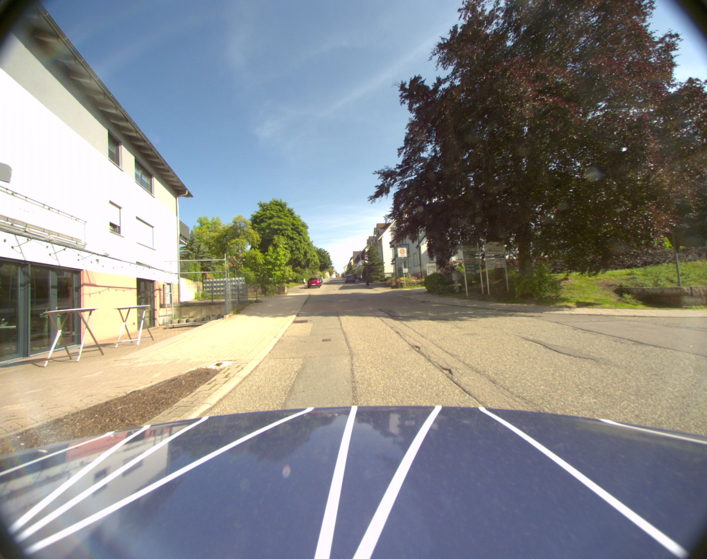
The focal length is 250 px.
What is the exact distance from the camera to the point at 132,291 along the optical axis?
11000 millimetres

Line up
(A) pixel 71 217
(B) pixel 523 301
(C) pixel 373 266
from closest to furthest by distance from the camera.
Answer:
(A) pixel 71 217, (B) pixel 523 301, (C) pixel 373 266

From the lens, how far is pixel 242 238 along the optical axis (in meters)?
23.8

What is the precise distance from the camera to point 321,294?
21566 millimetres

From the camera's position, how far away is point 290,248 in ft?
94.6

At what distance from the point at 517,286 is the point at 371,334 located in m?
8.09

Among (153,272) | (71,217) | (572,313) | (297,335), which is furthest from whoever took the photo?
(153,272)

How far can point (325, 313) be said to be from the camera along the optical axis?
11.0 meters

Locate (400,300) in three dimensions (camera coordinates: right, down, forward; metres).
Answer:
(2.71, 1.11, 14.87)

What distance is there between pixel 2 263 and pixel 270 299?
508 inches

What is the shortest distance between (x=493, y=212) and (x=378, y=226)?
3510 cm

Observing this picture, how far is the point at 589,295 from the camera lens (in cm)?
1096

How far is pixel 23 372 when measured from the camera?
550cm

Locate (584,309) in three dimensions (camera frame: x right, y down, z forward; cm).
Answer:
(876, 105, 948)

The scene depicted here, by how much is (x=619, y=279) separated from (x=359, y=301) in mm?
13175

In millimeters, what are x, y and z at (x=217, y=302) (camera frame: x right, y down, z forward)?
(-9720, 1390, 17602)

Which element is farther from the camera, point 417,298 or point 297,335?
point 417,298

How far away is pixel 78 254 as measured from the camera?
719 cm

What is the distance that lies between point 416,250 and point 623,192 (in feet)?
66.6

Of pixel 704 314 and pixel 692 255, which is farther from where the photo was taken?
pixel 692 255

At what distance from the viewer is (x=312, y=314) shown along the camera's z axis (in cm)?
1124

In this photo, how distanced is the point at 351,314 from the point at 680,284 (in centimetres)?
1343

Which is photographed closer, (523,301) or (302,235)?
(523,301)
